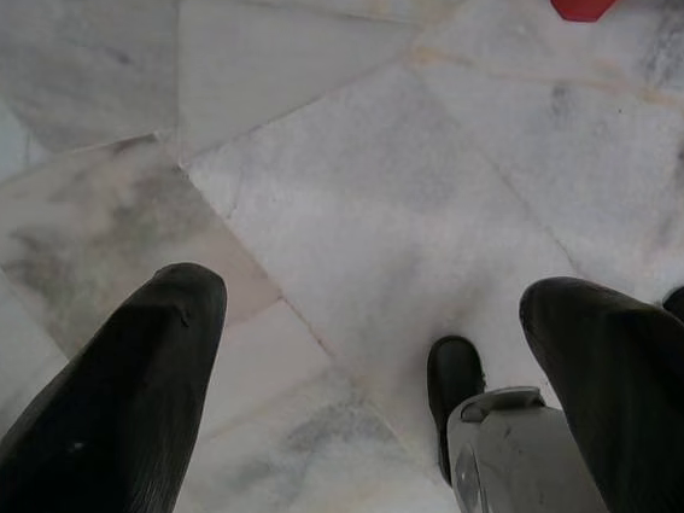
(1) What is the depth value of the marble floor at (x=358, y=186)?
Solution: 64.7 cm
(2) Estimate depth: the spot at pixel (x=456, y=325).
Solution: 63.0 cm
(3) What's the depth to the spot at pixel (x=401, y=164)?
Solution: 64.2 cm
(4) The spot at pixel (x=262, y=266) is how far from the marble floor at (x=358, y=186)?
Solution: 16.8 cm
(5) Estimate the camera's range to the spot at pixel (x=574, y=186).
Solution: 61.8 cm
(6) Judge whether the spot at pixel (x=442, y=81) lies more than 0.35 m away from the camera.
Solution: yep
